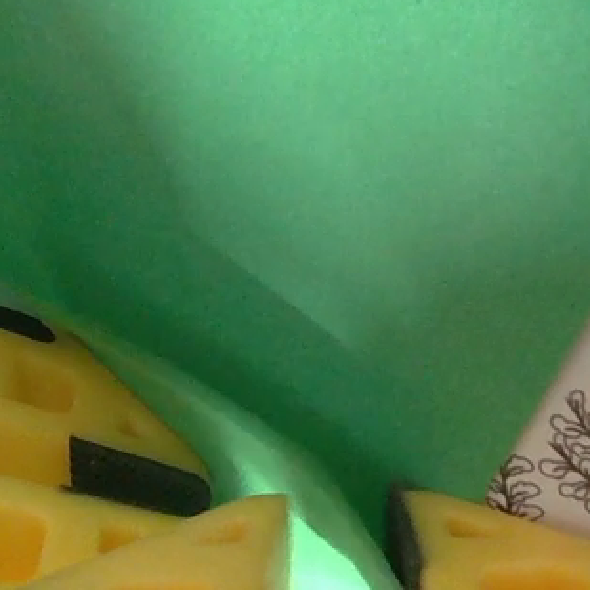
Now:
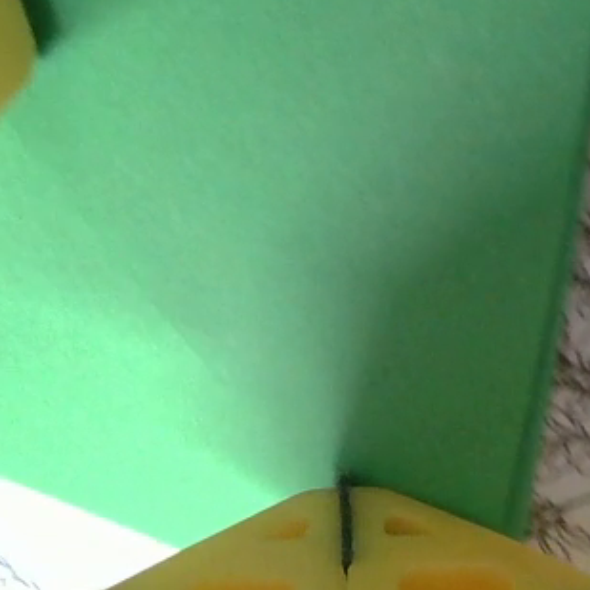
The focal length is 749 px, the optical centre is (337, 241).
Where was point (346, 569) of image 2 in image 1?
on the gripper
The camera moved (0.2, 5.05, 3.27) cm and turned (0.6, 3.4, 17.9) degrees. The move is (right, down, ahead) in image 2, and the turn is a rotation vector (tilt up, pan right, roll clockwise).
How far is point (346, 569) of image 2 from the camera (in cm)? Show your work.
Same point in image 1: it moves with the camera, so can't triangulate
Depth ≈ 7.0 cm
